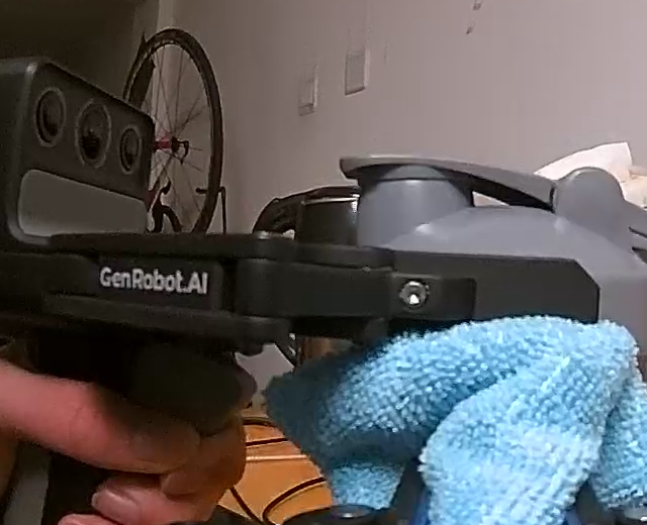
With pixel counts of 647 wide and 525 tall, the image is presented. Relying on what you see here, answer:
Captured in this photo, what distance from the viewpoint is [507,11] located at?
4.395ft

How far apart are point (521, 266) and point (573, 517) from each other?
6.9 centimetres

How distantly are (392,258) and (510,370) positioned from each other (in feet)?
0.144

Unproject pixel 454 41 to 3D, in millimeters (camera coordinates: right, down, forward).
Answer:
(253, -450, 1466)

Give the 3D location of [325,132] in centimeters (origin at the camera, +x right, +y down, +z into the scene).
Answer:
(-0.2, -32.6, 188.1)

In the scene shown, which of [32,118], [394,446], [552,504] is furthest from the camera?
[32,118]

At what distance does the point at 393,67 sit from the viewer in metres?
1.640

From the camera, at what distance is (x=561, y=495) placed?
0.331 feet

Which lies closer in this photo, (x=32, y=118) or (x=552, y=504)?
(x=552, y=504)

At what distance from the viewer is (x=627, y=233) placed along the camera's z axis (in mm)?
185

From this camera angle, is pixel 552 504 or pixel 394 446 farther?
pixel 394 446

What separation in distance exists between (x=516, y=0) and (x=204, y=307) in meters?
1.334

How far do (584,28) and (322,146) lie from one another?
0.836m

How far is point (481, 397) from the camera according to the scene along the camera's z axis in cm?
11.7

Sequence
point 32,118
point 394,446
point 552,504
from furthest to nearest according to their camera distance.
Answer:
1. point 32,118
2. point 394,446
3. point 552,504

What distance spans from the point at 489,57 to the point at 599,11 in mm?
272

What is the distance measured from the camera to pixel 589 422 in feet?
0.364

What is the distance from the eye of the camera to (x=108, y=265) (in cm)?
15.8

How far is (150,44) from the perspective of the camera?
2423 mm

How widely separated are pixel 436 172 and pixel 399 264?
4.9 centimetres

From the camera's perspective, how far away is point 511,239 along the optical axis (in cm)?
17.5

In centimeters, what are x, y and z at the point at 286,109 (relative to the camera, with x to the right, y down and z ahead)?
(-11.0, -41.9, 204.6)
